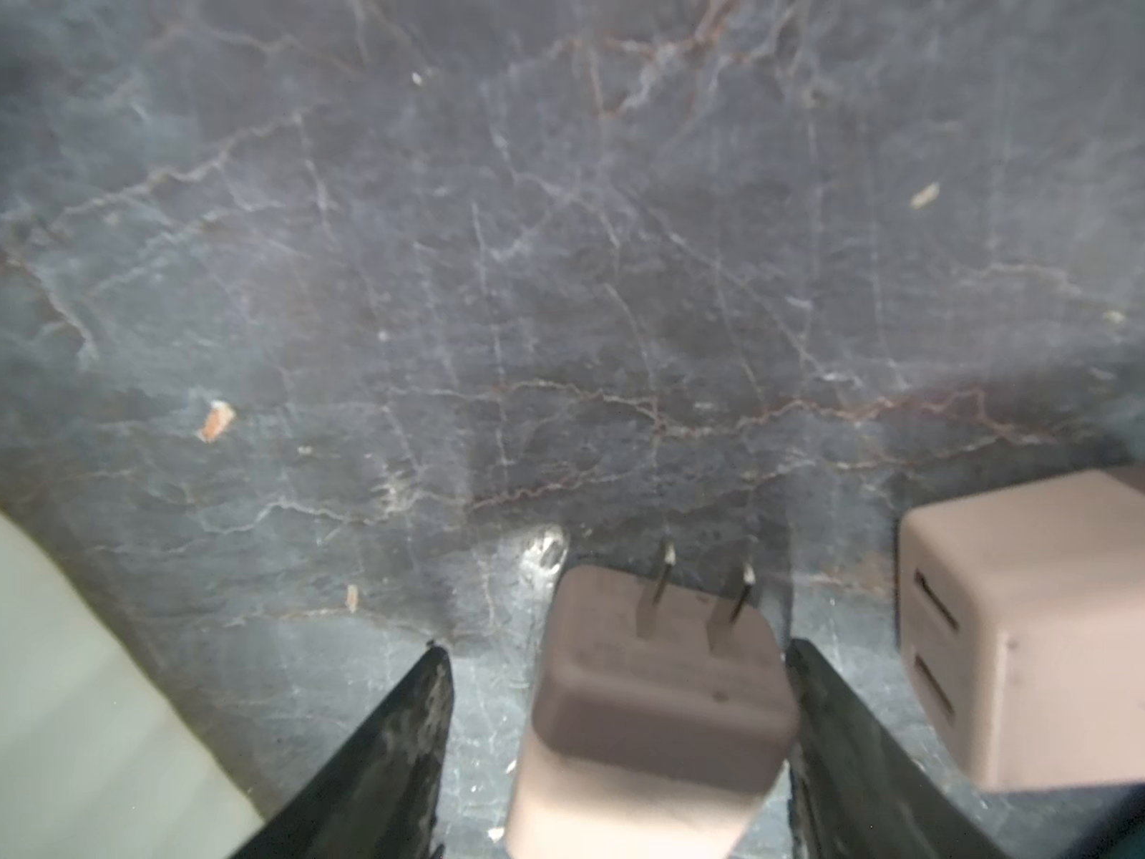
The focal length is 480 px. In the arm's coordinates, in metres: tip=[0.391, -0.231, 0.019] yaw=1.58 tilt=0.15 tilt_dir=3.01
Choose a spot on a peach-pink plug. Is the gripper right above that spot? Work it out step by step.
Peach-pink plug: at (659, 686)
Where the gripper would land: (608, 691)
Gap right in the image ≈ 0.007 m
Gap up in the image ≈ 0.019 m
Image right, in the arm's axes = (cos(yaw), sin(yaw)) = (cos(1.58), sin(1.58)) = (-0.009, 1.000)
Image up, in the arm's axes = (-sin(yaw), cos(yaw)) = (-1.000, -0.009)
Move = gap right * image right + gap up * image up = 0.007 * (-0.009, 1.000) + 0.019 * (-1.000, -0.009) = (-0.019, 0.007) m
Goal = tip + move = (0.391, -0.231) + (-0.019, 0.007) = (0.372, -0.224) m
Distance to move = sqrt((-0.019)^2 + 0.007^2) = 0.02025 m
Lined up (within 0.02 m)? 0.02025 >= 0.02, so no
